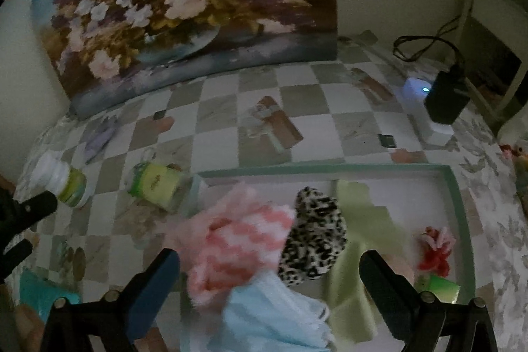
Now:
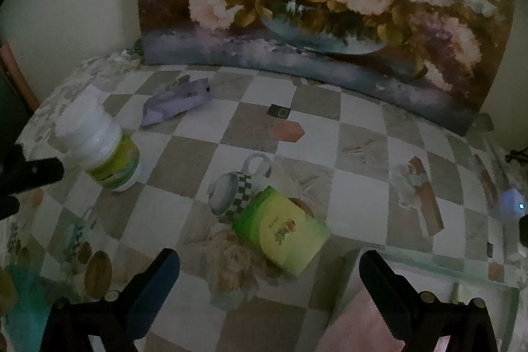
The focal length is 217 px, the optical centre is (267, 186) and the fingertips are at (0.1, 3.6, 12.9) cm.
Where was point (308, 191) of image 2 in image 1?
[178, 156]
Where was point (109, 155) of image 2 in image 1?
[66, 182]
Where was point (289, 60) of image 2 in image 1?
[164, 75]
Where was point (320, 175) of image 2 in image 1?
[184, 143]
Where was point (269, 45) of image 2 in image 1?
[147, 71]
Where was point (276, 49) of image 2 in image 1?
[152, 72]
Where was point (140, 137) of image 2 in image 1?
[87, 169]
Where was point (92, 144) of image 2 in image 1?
[54, 180]
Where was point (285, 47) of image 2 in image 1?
[157, 68]
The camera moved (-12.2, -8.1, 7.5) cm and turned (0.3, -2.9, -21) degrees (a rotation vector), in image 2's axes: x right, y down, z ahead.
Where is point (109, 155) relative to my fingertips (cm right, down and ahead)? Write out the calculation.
In image 1: (66, 182)
Lens distortion: too large to triangulate
Depth ≈ 15.5 cm
Right of the camera ≈ -14.1 cm
Down from the camera ≈ -2.8 cm
Offset = (right, down, depth) - fingertips = (-14.1, -2.8, 15.5) - (0.1, 3.6, 12.9) = (-14.2, -6.4, 2.6) cm
Between the fingers? no
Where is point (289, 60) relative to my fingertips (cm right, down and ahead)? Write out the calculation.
In image 1: (164, 75)
Lens distortion: too large to triangulate
Depth ≈ 27.1 cm
Right of the camera ≈ 3.2 cm
Down from the camera ≈ -18.0 cm
Offset = (right, down, depth) - fingertips = (3.2, -18.0, 27.1) - (0.1, 3.6, 12.9) = (3.1, -21.6, 14.2) cm
Between the fingers? no
